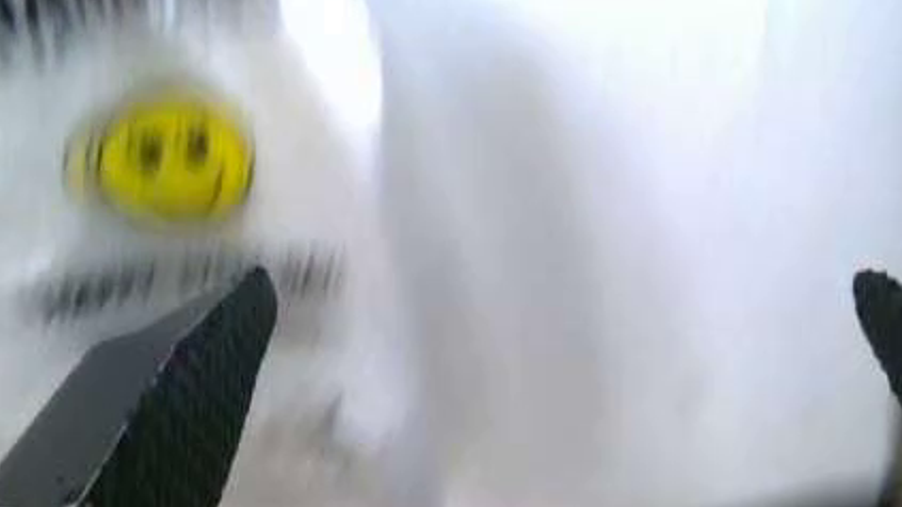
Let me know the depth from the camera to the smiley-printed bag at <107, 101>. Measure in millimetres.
407 mm.
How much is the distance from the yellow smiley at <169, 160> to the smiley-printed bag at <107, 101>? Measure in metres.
0.042 m.
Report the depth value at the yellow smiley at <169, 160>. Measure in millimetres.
417 mm.
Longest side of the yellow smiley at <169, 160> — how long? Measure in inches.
4.5 in.
